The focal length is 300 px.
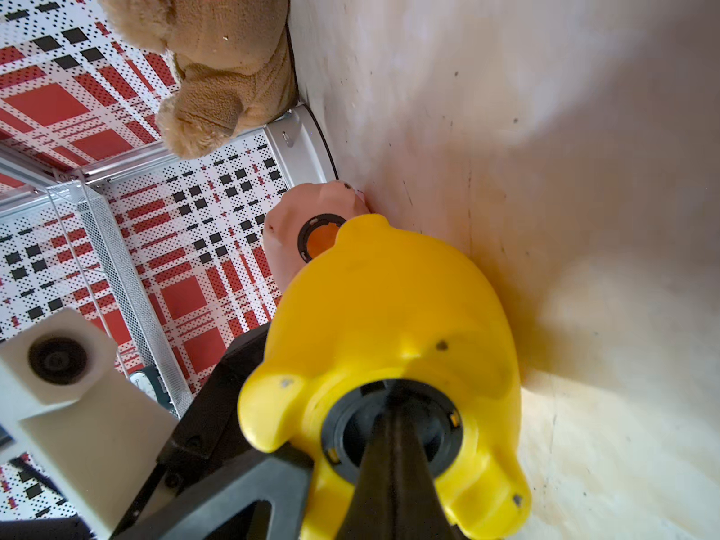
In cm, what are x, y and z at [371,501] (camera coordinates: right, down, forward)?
(0.3, 4.5, 6.5)

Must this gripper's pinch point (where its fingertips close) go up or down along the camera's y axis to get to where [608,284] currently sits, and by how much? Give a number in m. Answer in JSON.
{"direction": "up", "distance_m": 0.046}

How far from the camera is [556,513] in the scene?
0.525ft

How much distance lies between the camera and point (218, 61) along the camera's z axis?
24.9cm

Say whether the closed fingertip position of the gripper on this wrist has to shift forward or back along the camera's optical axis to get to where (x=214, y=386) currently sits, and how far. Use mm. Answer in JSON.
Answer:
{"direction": "forward", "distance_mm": 85}

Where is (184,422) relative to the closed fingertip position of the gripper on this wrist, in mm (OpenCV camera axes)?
(-96, 20, 64)

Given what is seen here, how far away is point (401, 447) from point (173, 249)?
30.09 inches

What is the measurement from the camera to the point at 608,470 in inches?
4.10

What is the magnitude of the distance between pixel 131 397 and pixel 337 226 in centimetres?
15.5

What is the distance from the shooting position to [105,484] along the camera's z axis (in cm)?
13.7

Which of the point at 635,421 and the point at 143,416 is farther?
the point at 143,416

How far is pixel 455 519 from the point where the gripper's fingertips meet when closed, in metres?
0.035

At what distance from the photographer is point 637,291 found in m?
0.067

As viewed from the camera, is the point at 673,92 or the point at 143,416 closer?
the point at 673,92

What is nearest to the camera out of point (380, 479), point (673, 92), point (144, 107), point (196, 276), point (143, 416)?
point (673, 92)

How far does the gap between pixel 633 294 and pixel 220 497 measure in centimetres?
12.8

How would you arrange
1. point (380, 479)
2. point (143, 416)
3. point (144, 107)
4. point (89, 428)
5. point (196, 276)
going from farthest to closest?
point (196, 276) → point (144, 107) → point (143, 416) → point (89, 428) → point (380, 479)

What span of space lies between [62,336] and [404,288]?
6.01 inches

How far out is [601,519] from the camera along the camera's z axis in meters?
0.121

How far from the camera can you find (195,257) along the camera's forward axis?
0.716 metres

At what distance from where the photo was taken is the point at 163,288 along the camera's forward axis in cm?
70.4

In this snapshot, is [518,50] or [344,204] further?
[344,204]

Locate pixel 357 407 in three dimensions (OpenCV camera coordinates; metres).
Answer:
(0.000, 0.038, 0.092)

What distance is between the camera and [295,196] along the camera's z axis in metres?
0.248

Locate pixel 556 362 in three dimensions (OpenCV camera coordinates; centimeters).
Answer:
(7.5, 3.3, 10.8)

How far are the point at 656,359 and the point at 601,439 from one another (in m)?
0.049

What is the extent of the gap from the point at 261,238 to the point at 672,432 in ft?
2.422
